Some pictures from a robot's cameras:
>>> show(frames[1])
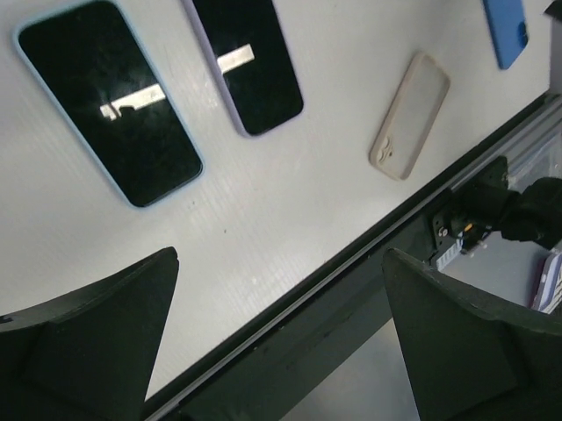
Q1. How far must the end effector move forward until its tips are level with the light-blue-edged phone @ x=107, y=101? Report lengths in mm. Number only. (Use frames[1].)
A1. 145

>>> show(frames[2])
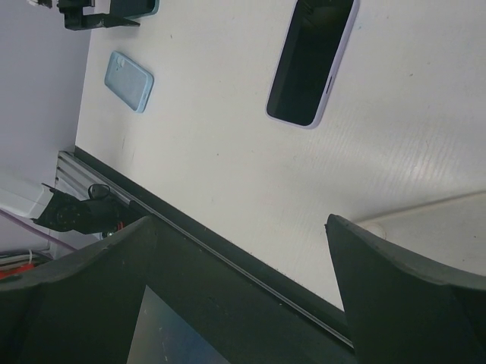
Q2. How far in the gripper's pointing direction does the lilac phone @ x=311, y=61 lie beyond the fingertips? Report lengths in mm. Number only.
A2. 241

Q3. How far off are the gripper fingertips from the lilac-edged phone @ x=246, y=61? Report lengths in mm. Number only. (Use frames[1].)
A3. 216

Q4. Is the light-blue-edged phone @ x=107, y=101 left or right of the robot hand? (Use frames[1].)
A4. left

